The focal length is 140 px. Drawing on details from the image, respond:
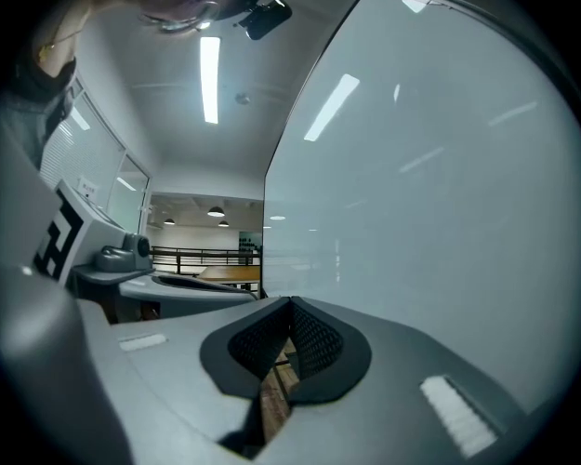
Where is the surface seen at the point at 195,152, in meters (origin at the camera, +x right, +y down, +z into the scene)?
(-1.761, -1.467, 2.099)

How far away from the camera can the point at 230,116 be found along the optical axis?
63.91 inches

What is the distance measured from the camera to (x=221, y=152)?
86.18 inches

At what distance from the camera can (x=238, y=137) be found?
197.2 centimetres

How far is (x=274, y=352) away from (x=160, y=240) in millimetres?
5893

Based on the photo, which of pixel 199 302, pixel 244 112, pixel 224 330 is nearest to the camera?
pixel 224 330

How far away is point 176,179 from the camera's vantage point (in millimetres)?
2203

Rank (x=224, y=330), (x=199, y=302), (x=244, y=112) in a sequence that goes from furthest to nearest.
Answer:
1. (x=244, y=112)
2. (x=199, y=302)
3. (x=224, y=330)

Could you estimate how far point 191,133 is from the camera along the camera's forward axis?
173.4 centimetres

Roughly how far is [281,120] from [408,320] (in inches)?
97.58

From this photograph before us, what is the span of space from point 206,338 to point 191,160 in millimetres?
3229

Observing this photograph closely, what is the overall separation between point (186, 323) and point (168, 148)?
10.652ft

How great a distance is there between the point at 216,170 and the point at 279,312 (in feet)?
10.24

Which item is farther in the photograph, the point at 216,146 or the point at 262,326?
the point at 216,146

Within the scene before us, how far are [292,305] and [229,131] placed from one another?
261.1cm

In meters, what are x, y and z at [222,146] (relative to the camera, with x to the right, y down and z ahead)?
(-1.194, -1.507, 2.090)

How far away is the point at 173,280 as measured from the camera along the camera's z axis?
0.330 feet

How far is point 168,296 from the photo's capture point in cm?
6.6

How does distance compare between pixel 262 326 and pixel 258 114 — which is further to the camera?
pixel 258 114

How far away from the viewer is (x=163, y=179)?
209.0cm

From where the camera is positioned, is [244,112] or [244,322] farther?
[244,112]

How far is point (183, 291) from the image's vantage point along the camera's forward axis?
0.08 m

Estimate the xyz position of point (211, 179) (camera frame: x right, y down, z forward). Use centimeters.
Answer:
(-156.4, -103.5, 246.4)
